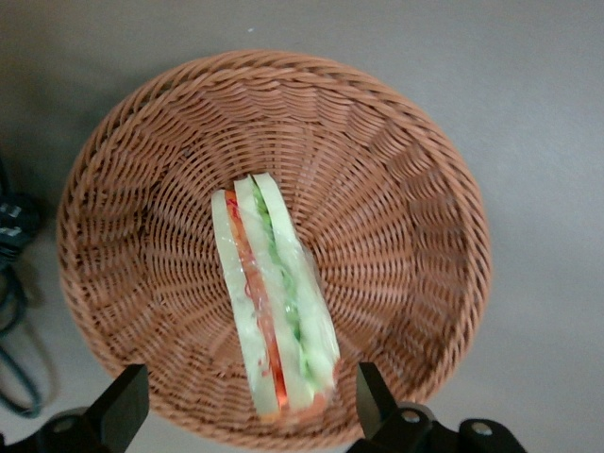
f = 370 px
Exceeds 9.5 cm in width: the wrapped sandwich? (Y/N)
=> N
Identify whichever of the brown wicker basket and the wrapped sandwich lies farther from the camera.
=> brown wicker basket
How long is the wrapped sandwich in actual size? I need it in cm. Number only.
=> 15.8
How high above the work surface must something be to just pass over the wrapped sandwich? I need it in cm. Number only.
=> 10.3
